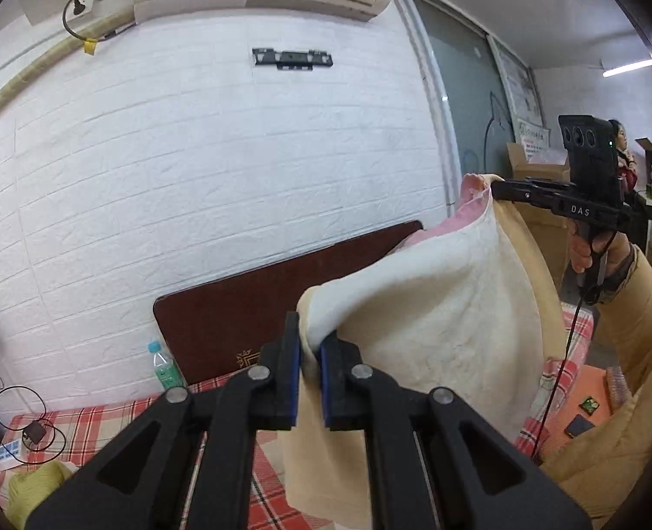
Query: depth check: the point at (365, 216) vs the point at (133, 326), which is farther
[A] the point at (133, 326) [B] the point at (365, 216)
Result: B
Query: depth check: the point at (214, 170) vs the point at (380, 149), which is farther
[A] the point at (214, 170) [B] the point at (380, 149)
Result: B
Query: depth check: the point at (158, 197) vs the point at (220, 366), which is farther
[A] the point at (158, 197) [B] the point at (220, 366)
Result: B
